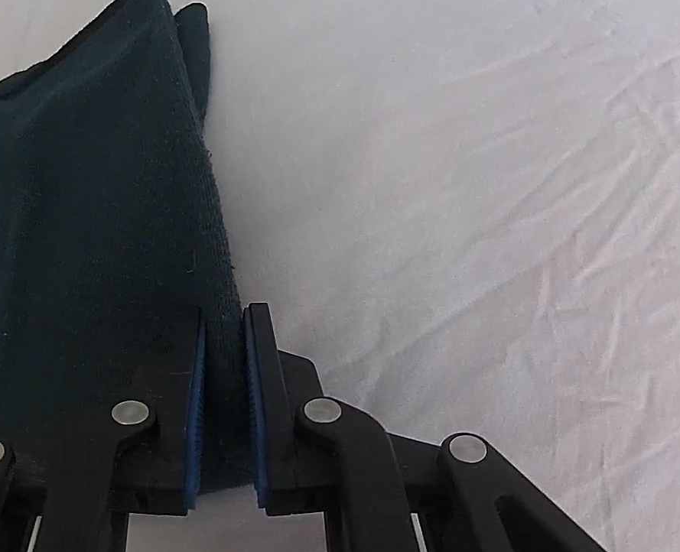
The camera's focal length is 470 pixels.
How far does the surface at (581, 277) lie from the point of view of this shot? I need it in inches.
Around 5.5 in.
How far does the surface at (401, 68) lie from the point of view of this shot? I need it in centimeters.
Around 18.6 cm.
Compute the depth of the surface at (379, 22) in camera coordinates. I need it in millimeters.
Around 200 mm.
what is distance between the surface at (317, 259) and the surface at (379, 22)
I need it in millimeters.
Around 121 mm.
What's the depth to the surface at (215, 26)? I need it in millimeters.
Around 228 mm.
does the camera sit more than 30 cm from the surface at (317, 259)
No.
